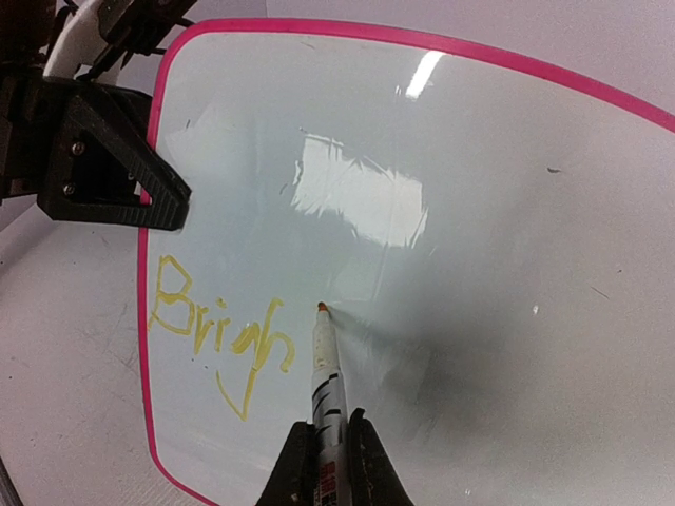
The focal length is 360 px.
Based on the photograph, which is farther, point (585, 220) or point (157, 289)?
point (157, 289)

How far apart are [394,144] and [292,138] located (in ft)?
0.121

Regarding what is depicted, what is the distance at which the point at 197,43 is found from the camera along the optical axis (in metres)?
0.128

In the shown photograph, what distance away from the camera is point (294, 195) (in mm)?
131

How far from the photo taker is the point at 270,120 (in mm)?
127

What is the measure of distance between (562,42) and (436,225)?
443 mm

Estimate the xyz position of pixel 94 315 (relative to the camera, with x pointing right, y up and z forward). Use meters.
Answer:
(-0.248, -0.065, 0.325)

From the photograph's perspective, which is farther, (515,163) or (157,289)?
(157,289)

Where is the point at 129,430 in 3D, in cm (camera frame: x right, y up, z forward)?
(-17.1, -15.0, 25.2)

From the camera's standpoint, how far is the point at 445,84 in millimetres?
106

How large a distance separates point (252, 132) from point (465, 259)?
3.54 inches

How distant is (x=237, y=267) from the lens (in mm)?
146

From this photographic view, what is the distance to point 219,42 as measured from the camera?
12.6cm

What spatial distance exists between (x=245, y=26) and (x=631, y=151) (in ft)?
0.487

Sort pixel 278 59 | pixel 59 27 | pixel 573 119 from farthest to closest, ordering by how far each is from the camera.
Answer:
pixel 59 27 → pixel 278 59 → pixel 573 119

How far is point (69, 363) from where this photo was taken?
28.8cm

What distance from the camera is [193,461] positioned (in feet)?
0.617
